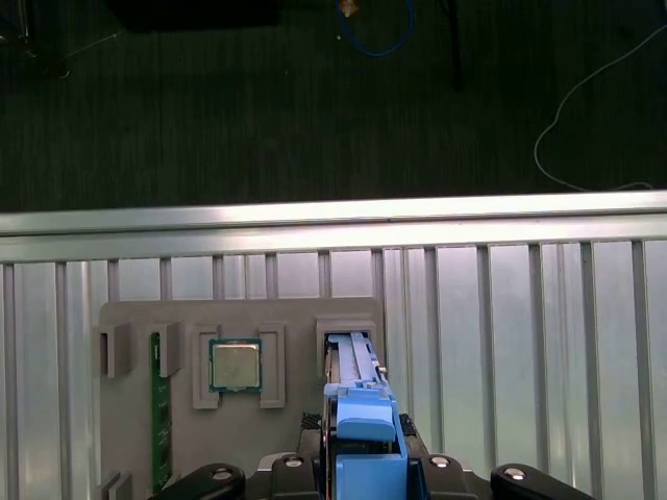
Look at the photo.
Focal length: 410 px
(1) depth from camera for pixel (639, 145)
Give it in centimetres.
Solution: 114.1 cm
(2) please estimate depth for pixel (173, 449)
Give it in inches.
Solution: 11.7 in
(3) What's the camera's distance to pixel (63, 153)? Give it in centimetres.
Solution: 111.4 cm
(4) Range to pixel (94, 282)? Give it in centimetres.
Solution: 30.7 cm
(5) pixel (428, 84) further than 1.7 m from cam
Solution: Nope
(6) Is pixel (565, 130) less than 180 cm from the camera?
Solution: Yep
